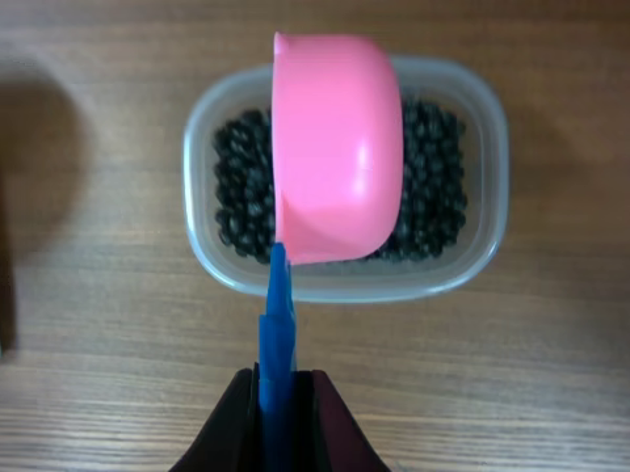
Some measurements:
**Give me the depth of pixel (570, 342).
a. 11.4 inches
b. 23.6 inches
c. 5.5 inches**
a

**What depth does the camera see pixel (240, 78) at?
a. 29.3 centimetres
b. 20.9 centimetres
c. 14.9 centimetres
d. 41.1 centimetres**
b

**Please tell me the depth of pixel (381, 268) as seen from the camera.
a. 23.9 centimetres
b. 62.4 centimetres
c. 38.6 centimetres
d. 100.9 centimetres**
a

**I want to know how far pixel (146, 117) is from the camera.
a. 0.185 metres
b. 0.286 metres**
b

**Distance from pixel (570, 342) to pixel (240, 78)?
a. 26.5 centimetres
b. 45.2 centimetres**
a

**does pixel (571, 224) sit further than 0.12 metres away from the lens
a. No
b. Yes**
b

